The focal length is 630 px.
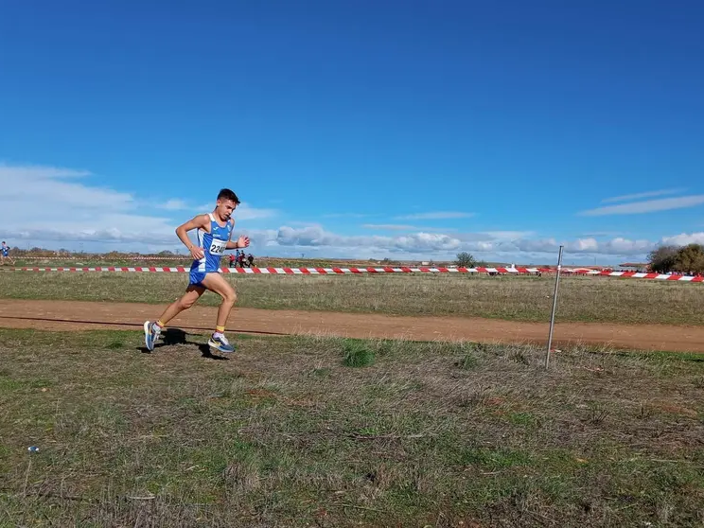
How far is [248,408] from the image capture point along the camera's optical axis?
18.6 feet

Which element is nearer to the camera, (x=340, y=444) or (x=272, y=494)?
(x=272, y=494)

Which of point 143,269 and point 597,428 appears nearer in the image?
point 597,428

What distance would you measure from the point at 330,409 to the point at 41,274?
112ft

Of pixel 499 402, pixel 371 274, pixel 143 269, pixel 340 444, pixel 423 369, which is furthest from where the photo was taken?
pixel 371 274

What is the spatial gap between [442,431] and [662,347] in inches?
326

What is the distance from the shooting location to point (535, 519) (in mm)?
3496

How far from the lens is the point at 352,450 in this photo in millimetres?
4571

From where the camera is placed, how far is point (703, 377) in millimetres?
7478

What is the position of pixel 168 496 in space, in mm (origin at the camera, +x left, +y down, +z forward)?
(1075, 1369, 3750)

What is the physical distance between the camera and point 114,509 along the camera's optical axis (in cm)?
354

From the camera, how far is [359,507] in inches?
144

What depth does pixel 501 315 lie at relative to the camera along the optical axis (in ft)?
57.3

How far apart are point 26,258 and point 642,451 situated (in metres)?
73.7

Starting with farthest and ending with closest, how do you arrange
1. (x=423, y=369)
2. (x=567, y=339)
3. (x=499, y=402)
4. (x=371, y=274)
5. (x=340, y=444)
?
(x=371, y=274) → (x=567, y=339) → (x=423, y=369) → (x=499, y=402) → (x=340, y=444)

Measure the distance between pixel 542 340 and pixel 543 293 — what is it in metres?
15.6

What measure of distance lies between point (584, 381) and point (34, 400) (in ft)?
18.7

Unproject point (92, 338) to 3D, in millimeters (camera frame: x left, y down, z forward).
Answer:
(4113, 1182, 10166)

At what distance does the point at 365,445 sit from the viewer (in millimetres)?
4688

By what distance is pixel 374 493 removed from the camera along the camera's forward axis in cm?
380

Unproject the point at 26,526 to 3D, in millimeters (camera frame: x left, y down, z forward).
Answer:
(1725, 1393, 3412)

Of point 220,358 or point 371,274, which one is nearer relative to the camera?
point 220,358

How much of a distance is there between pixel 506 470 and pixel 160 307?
48.9 feet
